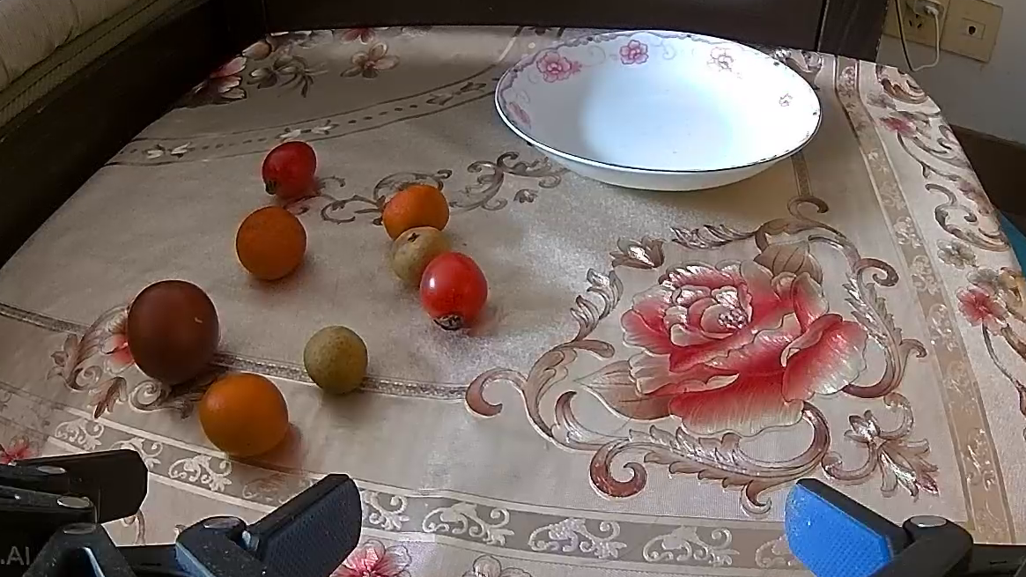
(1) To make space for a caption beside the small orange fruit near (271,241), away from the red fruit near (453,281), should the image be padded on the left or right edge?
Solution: left
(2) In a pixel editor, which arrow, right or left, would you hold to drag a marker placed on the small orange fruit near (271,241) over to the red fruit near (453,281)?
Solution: right
